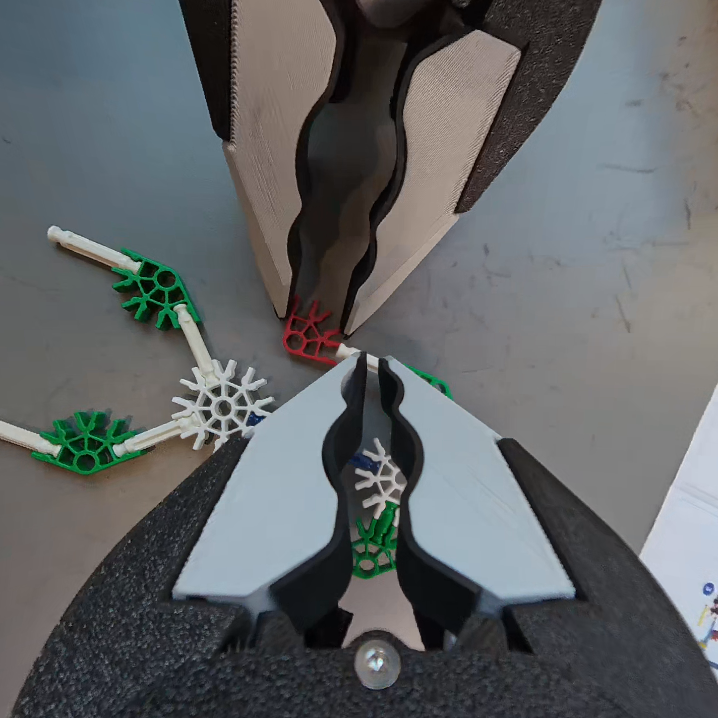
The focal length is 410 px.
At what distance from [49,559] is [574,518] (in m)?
0.190

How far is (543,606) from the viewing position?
0.057 m

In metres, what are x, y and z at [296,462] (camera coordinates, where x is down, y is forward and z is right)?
(0.023, 0.088, -0.013)

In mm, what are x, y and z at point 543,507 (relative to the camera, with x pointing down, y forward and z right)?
(29, 74, 36)

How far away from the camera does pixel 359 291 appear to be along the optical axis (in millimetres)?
150

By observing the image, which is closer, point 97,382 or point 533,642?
point 533,642

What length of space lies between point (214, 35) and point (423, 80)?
5.1cm

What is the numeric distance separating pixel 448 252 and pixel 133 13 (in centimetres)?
15.0

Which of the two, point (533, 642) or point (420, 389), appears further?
point (420, 389)

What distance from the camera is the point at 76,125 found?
169 millimetres

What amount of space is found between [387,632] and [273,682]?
13.5 centimetres

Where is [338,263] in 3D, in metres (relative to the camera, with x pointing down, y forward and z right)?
(-0.038, 0.177, -0.008)

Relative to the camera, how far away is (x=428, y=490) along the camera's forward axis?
0.261 ft

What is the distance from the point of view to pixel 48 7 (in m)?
0.170

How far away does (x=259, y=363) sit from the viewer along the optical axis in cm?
17.1

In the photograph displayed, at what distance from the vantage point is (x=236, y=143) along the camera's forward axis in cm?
12.1

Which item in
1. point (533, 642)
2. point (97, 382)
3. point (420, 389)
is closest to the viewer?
point (533, 642)

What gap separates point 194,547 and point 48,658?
0.022 meters

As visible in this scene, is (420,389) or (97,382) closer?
(420,389)

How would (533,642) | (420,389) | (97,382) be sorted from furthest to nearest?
(97,382), (420,389), (533,642)

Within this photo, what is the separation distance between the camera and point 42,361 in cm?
16.2

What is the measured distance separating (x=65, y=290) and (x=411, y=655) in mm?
178

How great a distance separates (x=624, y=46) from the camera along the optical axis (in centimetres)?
19.7
